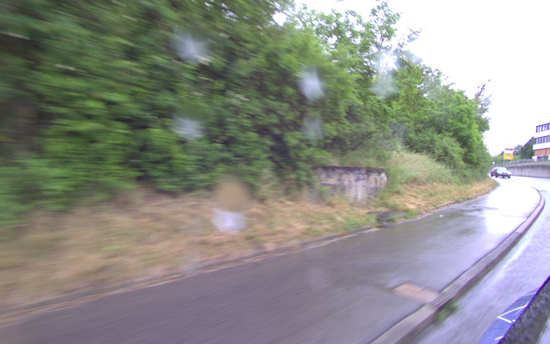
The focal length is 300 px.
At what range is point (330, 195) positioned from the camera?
7.77 metres

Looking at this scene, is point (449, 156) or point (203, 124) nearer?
point (203, 124)

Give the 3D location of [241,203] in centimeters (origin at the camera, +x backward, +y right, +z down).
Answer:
(-561, -62, 57)

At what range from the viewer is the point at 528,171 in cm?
6451

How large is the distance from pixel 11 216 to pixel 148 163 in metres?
1.73

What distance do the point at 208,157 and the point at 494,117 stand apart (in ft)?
151

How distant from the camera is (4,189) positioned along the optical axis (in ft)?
10.6

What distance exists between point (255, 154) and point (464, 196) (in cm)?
1067

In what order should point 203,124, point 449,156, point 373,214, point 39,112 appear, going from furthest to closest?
point 449,156, point 373,214, point 203,124, point 39,112

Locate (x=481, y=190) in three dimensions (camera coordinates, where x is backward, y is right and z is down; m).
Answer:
(-15.37, 10.20, 0.87)

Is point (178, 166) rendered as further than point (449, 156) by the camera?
No

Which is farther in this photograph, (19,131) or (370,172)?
(370,172)

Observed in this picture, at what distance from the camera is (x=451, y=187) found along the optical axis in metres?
13.2

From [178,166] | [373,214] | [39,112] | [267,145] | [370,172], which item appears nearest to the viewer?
[39,112]

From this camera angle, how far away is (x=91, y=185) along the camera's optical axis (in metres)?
4.02

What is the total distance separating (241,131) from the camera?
576 centimetres

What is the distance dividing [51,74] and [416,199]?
9779 millimetres

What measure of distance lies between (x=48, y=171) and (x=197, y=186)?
2.08 meters

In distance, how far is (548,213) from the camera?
1045 cm

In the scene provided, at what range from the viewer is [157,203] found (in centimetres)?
454

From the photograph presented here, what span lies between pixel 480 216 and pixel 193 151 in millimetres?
8084

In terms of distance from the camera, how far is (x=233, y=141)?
580 cm

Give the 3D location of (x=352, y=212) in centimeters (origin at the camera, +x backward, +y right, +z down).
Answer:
(-746, 190, 94)
